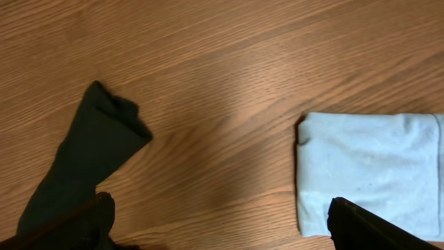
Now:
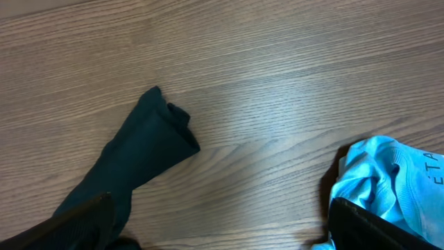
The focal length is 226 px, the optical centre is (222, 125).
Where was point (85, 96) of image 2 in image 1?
[31, 102]
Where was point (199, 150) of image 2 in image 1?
[152, 139]
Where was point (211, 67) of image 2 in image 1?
[151, 52]
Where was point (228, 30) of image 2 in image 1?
[163, 11]
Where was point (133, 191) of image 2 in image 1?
[96, 189]
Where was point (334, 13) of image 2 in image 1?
out of view
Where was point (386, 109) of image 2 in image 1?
[335, 68]
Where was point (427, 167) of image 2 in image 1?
moved
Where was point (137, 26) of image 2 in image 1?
[69, 20]
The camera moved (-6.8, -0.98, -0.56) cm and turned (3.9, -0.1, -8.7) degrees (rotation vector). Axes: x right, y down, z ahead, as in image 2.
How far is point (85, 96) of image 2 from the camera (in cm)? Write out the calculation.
Match in image 1: (31, 102)
Lens distortion: small
Corrected for the turn = (31, 102) rotated by (-3.9, 0.1, 8.7) degrees = (38, 89)
Disparity in x = 38 - 85 = -47 px
Pixels from centre = 38 - 222 = -184 px
Depth = (focal length * move right - pixels from centre * move ahead) / disparity = (226 * (-6.8) - (-184) * (-0.56)) / (-47) = (-1536.8 - 103.04) / (-47) = -1639.84 / (-47) = 34.9 cm
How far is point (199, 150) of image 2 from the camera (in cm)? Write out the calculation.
Match in image 1: (152, 139)
Lens distortion: small
Corrected for the turn = (152, 139) rotated by (-3.9, 0.1, 8.7) degrees = (150, 144)
Disparity in x = 150 - 199 = -49 px
Pixels from centre = 150 - 222 = -72 px
Depth = (focal length * move right - pixels from centre * move ahead) / disparity = (226 * (-6.8) - (-72) * (-0.56)) / (-49) = (-1536.8 - 40.32) / (-49) = -1577.12 / (-49) = 32.2 cm
